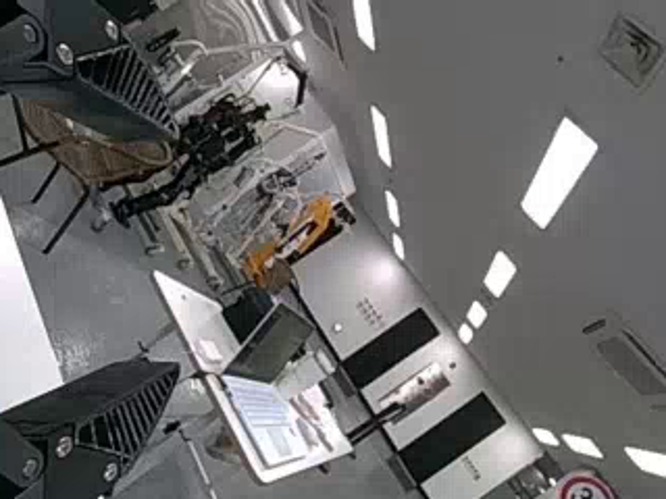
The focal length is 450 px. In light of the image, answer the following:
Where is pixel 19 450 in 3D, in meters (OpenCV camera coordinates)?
(-0.071, 0.046, 0.103)

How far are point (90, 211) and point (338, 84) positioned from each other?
13.958 feet

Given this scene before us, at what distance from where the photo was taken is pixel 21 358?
0.46 m

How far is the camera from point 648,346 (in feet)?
11.06

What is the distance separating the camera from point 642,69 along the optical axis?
200.6cm

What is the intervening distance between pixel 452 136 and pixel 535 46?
167.1cm

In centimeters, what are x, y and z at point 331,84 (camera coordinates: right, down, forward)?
(-1.2, -240.2, 652.6)

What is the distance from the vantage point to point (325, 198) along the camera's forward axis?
6575 millimetres

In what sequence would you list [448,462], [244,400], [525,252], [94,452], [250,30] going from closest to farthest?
[94,452] < [244,400] < [525,252] < [250,30] < [448,462]

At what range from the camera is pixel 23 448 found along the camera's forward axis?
0.340 ft

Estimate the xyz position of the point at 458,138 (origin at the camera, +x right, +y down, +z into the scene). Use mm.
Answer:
(1152, -1020, 4105)

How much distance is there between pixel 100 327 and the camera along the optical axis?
2.23 meters

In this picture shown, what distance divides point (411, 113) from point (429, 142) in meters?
0.37

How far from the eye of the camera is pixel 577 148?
2620 mm

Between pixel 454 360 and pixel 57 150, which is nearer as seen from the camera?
pixel 57 150

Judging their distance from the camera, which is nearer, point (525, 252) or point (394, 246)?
point (525, 252)

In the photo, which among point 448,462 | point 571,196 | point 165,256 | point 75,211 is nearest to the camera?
point 75,211

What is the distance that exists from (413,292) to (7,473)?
8.96 metres

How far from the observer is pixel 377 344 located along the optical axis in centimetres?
882.4

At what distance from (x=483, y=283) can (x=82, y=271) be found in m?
4.92

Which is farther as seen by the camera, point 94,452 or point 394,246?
point 394,246

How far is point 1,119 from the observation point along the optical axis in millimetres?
2593

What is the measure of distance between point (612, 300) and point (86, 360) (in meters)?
3.54
